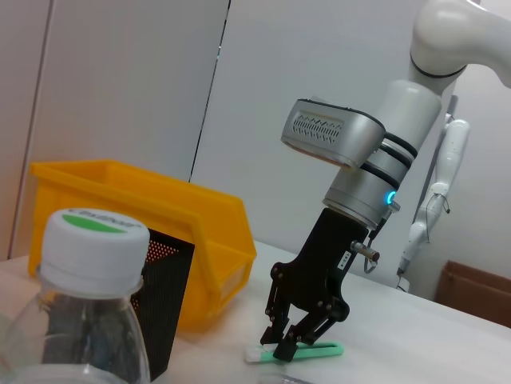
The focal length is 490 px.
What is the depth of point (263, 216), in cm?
88.4
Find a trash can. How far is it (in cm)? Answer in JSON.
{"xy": [136, 207], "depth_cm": 45.6}
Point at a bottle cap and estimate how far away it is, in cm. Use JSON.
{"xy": [96, 240], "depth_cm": 14.1}
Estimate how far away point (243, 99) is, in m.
0.877
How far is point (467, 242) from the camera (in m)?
2.593
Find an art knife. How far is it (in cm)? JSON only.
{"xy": [314, 350], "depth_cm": 48.9}
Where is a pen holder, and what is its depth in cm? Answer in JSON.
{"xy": [164, 296], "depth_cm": 36.0}
